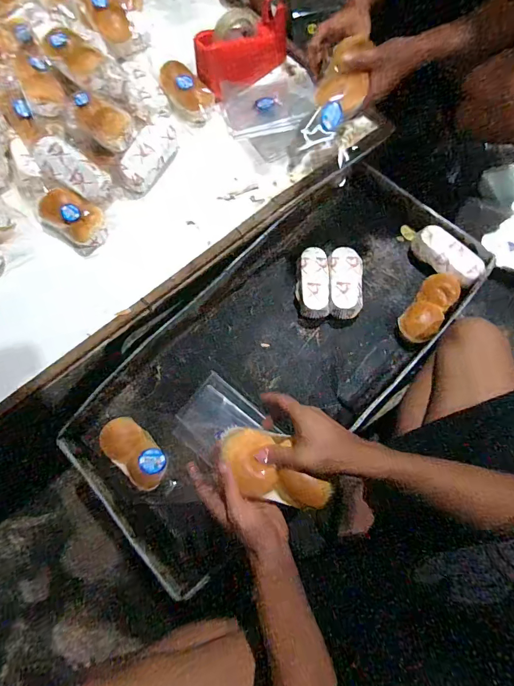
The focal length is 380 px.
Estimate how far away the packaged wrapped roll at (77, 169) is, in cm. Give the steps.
Opposite edges: (33, 144), (112, 197)
Real size ≈ 17.4 cm
Size in pixels = sqrt((112 - 33)^2 + (197 - 144)^2) = 95 px
Distance from the camera = focal length * real size / size in pixels = 380 * 17.4 / 95 = 69.6 cm
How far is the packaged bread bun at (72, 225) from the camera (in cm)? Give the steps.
Opposite edges: (43, 196), (104, 242)
Real size ≈ 14.2 cm
Size in pixels = sqrt((104 - 43)^2 + (242 - 196)^2) = 76 px
Distance from the camera = focal length * real size / size in pixels = 380 * 14.2 / 76 = 71.0 cm
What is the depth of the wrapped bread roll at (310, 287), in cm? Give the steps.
Opposite edges: (312, 247), (312, 319)
Real size ≈ 14.4 cm
Size in pixels = 319 - 247 = 72 px
Distance from the camera = focal length * real size / size in pixels = 380 * 14.4 / 72 = 76.0 cm
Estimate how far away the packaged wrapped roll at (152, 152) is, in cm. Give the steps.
Opposite edges: (172, 123), (123, 189)
Real size ≈ 15.4 cm
Size in pixels = sqrt((172 - 123)^2 + (189 - 123)^2) = 82 px
Distance from the camera = focal length * real size / size in pixels = 380 * 15.4 / 82 = 71.4 cm
